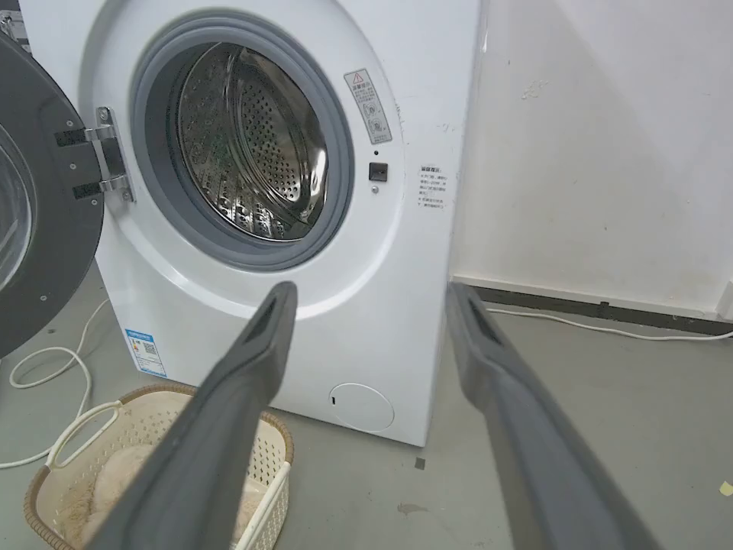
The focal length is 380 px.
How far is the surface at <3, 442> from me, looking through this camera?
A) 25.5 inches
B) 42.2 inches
A
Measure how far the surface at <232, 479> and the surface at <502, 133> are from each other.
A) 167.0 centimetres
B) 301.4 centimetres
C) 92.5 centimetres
C
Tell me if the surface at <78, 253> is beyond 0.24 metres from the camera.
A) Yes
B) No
A
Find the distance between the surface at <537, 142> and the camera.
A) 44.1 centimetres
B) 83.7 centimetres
B
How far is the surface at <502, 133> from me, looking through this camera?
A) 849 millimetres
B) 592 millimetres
A
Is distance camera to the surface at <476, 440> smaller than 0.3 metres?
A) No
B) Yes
A
